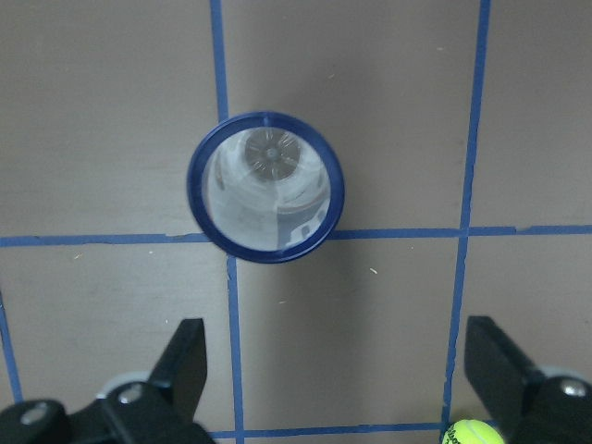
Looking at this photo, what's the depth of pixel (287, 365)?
0.475 metres
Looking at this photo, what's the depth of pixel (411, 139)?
0.419 metres
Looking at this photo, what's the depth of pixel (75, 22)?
0.376 metres
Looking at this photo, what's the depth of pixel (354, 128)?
0.413 metres
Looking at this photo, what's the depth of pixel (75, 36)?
0.379 metres
